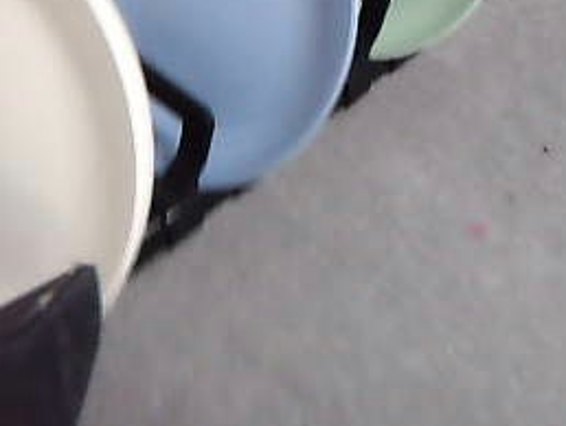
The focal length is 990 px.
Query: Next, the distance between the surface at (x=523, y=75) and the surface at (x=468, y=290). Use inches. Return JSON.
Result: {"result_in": 7.7}
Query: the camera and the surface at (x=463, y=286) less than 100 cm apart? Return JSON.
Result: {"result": true}
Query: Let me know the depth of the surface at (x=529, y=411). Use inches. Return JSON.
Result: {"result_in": 20.3}
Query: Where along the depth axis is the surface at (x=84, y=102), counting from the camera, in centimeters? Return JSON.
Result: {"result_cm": 43.6}
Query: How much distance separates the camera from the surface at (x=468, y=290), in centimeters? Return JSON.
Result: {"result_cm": 55.6}
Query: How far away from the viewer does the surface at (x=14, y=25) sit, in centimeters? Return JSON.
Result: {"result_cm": 45.2}
